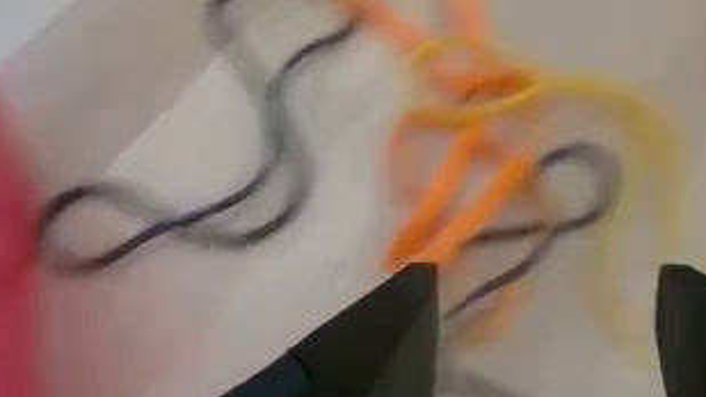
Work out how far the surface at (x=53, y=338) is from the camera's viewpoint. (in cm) 18.9 centimetres
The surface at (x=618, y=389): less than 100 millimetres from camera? no
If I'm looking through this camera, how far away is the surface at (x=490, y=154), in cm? 21.1 centimetres
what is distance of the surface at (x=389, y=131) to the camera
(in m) 0.217 metres
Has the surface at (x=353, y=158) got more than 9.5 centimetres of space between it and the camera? yes
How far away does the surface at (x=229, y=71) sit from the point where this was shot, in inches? 9.0 inches
